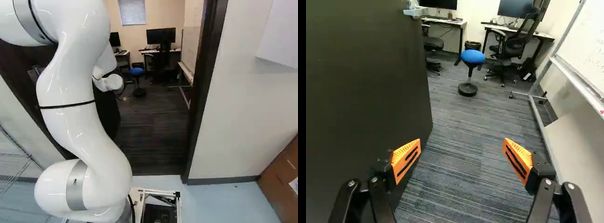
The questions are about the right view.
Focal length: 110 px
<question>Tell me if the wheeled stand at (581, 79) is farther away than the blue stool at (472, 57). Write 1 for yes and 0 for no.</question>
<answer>0</answer>
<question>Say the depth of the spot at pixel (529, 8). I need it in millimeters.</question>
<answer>1815</answer>
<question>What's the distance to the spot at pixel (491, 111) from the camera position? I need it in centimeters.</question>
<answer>154.6</answer>
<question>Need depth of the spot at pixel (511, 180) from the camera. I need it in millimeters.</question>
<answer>947</answer>
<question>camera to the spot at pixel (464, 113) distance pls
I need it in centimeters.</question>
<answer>146.9</answer>
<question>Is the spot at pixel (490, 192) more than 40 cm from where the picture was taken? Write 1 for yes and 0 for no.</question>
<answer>1</answer>
